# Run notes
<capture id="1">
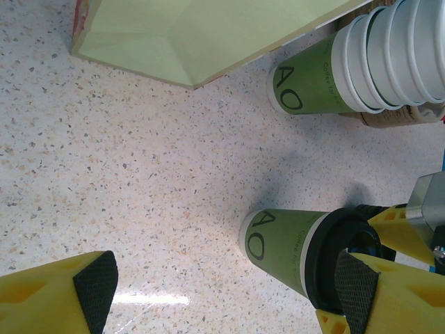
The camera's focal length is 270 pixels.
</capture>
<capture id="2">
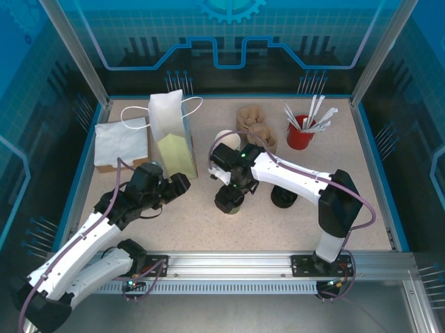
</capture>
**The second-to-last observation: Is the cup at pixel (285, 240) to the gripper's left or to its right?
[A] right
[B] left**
[A] right

